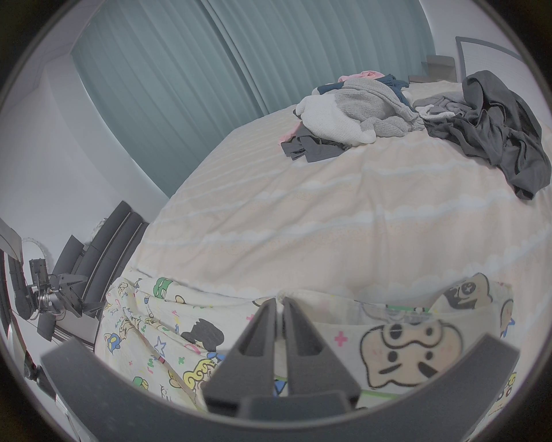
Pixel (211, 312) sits 119 mm from the camera.
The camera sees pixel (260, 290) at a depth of 136 mm.
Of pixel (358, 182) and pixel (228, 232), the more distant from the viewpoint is pixel (228, 232).
